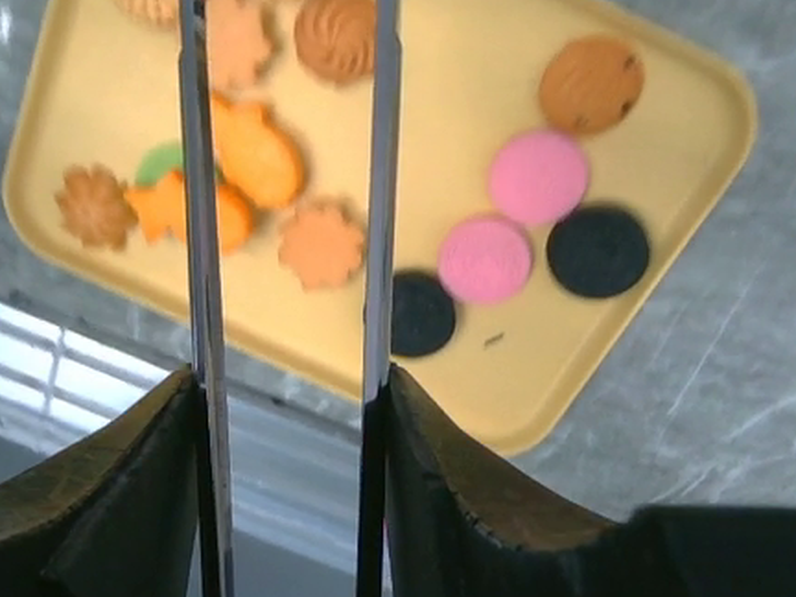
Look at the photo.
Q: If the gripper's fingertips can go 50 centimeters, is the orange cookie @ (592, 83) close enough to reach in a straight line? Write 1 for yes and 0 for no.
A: 1
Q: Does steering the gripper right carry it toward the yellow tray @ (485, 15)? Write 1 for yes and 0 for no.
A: 1
